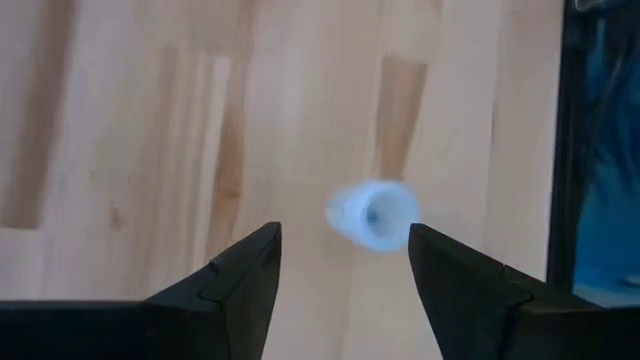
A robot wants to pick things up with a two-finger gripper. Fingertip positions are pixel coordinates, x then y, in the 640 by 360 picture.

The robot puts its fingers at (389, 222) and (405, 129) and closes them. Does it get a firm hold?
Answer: No

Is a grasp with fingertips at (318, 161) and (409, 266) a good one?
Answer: Yes

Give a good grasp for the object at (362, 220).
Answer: [[358, 264], [372, 167]]

